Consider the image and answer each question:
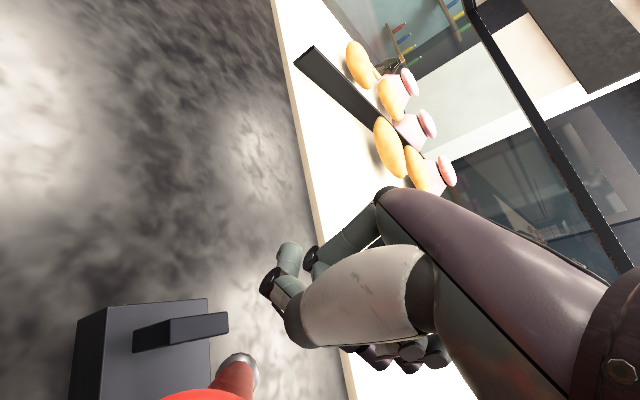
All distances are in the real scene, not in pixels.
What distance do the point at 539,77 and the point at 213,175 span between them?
3039mm

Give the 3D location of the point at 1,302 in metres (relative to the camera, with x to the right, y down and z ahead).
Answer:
(-0.259, 0.083, 0.228)

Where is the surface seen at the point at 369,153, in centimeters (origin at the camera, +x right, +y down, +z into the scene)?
(19.1, -18.0, 108.1)

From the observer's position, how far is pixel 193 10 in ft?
1.899

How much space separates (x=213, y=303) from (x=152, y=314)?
12.9 cm

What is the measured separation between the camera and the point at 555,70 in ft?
7.763

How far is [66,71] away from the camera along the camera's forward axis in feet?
1.102

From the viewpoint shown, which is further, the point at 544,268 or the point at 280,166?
the point at 280,166

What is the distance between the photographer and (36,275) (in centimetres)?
25.0

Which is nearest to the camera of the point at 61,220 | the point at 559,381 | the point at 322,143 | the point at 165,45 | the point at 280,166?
the point at 559,381

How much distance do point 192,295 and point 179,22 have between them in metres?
0.501

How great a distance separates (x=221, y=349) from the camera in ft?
1.168

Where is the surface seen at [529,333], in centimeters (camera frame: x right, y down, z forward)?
(3.9, 2.5, 5.2)

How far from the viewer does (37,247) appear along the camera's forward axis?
25.7cm

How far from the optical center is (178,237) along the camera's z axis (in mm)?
368

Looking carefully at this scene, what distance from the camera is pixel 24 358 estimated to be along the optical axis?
226mm

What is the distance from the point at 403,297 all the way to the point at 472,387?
24 millimetres

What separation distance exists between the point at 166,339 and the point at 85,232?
0.574ft

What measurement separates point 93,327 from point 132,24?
44.8cm

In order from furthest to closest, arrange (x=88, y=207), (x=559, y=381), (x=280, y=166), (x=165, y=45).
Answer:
1. (x=280, y=166)
2. (x=165, y=45)
3. (x=88, y=207)
4. (x=559, y=381)

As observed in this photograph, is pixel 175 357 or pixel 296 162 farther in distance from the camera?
pixel 296 162

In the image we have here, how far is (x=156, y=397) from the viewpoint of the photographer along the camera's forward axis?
227 mm

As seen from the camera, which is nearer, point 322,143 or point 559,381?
point 559,381
